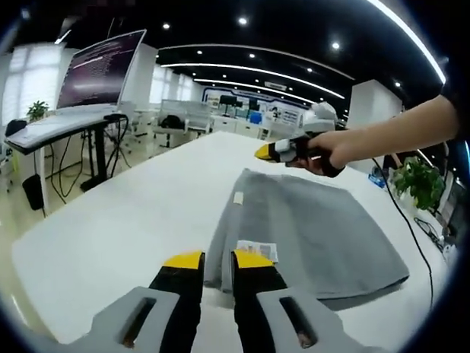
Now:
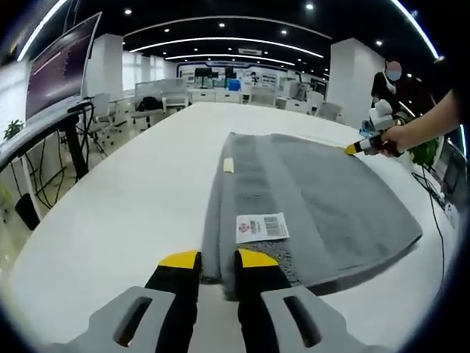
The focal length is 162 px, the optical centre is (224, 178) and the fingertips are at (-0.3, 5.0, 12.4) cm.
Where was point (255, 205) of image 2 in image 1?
[255, 234]
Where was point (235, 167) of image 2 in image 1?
[244, 200]
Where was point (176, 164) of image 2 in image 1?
[193, 189]
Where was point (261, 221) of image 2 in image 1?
[257, 248]
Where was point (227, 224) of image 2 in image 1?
[230, 246]
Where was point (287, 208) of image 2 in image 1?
[281, 240]
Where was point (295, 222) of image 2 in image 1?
[285, 252]
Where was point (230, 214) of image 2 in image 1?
[233, 239]
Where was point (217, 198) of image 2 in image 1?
[225, 224]
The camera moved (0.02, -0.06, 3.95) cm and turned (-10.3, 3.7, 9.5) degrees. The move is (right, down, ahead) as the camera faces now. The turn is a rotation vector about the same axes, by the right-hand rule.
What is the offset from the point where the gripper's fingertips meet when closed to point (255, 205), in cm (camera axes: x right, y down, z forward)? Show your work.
Match in image 1: (255, 234)
Lens distortion: small
Without the rotation = (255, 234) rotated by (10.3, -3.7, -9.5) degrees = (249, 198)
Disparity in y = 198 - 205 = -7 px, too small to triangulate
Estimated depth ≈ 17.3 cm
Right of the camera = (x - centre x) * depth / focal length = (255 - 224) * 17.3 / 162 = 3.3 cm
Down from the camera = (y - centre y) * depth / focal length = (205 - 178) * 17.3 / 162 = 2.9 cm
Offset = (right, down, depth) - fingertips = (3.3, 2.9, 17.3) - (-0.3, 5.0, 12.4) = (3.6, -2.1, 4.9) cm
Between the fingers? no
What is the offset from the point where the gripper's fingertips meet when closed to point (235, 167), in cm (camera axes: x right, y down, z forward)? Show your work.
Match in image 1: (244, 200)
Lens distortion: small
Without the rotation = (244, 200) rotated by (10.3, -3.7, -9.5) degrees = (234, 168)
Disparity in x = 234 - 235 = -1 px, too small to triangulate
Estimated depth ≈ 24.3 cm
Right of the camera = (x - centre x) * depth / focal length = (235 - 224) * 24.3 / 162 = 1.7 cm
Down from the camera = (y - centre y) * depth / focal length = (167 - 178) * 24.3 / 162 = -1.7 cm
Offset = (right, down, depth) - fingertips = (1.7, -1.7, 24.3) - (-0.3, 5.0, 12.4) = (2.0, -6.7, 11.9) cm
Between the fingers? no
